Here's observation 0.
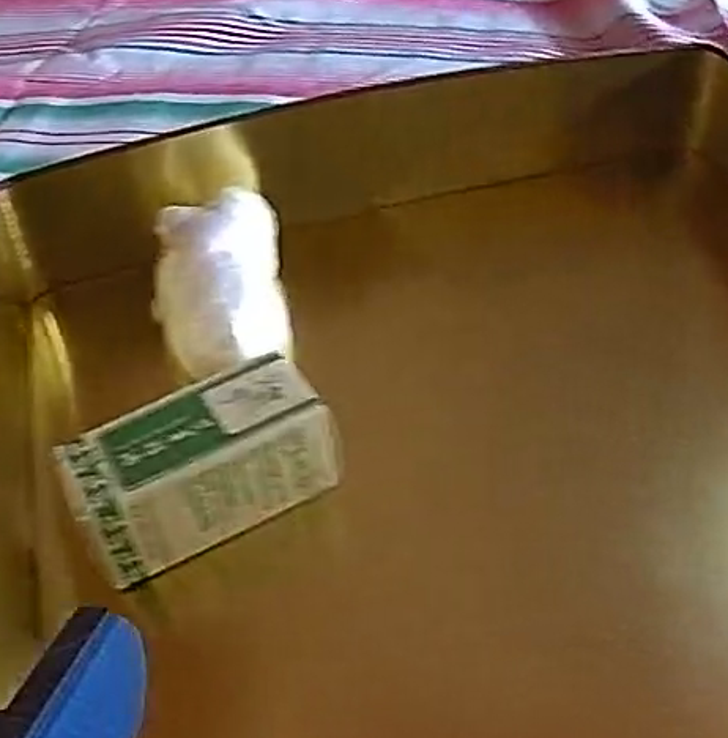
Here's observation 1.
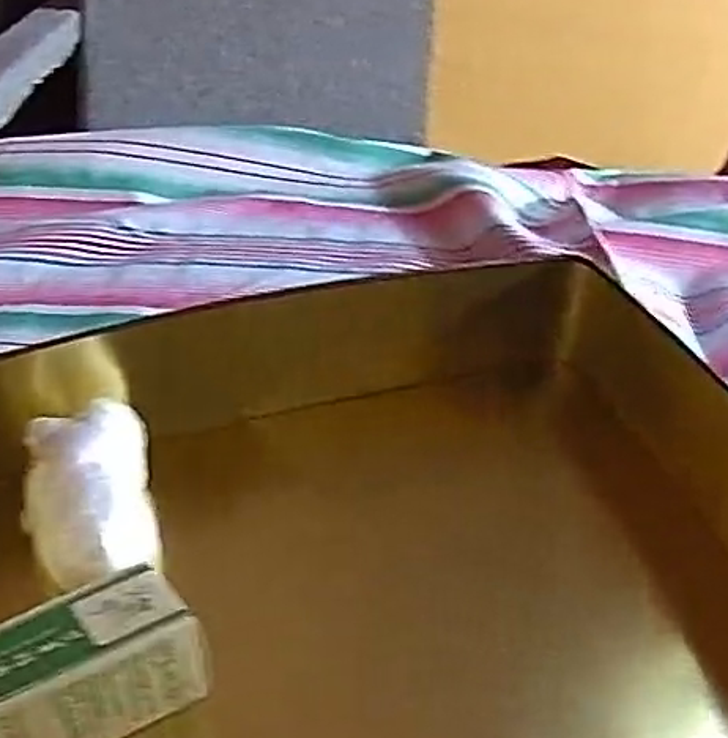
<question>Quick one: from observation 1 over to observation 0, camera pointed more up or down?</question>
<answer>Down.</answer>
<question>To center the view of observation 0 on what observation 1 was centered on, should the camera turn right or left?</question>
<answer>Right.</answer>
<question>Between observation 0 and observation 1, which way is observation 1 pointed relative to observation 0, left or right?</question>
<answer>Right.</answer>
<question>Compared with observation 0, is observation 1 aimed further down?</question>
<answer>No.</answer>
